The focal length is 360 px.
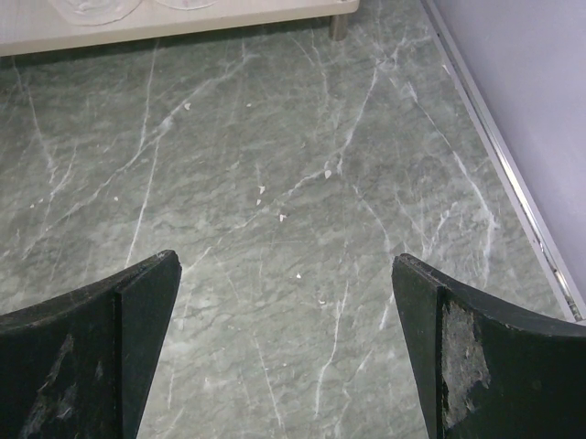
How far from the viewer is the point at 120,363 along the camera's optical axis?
9.7 centimetres

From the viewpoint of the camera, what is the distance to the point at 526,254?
0.391 m

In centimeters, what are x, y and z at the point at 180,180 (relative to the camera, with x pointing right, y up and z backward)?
(-13.6, 4.2, -41.2)

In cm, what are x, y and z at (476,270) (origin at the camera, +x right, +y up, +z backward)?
(19.0, -5.7, -38.4)

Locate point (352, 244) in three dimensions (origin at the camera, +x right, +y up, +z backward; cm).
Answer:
(5.7, -3.0, -39.1)

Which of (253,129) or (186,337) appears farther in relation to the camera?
(253,129)

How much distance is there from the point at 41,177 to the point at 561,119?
0.583m

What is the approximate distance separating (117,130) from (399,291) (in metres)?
0.412

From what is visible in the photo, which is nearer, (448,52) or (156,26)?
(156,26)

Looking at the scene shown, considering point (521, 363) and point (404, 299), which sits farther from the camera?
point (404, 299)

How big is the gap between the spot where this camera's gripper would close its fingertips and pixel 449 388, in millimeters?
74

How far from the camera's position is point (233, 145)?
42.7 centimetres

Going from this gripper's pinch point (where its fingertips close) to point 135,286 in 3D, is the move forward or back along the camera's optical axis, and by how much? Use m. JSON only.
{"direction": "back", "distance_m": 0.044}

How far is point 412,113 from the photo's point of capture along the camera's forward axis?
0.447 m

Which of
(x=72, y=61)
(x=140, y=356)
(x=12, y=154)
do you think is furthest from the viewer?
(x=72, y=61)

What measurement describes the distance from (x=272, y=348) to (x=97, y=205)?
0.250 meters

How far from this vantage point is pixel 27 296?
14.46 inches

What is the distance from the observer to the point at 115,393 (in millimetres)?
96

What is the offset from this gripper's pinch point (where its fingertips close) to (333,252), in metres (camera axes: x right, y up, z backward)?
(0.039, -0.022, -0.238)

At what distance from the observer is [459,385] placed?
9.3cm

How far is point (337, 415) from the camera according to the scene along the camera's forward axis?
1.104 feet

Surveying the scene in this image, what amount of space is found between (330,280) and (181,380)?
0.577 feet

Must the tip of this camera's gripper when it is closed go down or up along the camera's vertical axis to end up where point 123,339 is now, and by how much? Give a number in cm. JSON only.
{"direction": "down", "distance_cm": 1.7}

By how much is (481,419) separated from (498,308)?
0.026 metres

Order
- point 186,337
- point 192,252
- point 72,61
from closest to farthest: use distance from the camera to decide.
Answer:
point 186,337 < point 192,252 < point 72,61

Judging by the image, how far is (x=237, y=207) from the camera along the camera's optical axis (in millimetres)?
403

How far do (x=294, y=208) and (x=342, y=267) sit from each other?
85mm
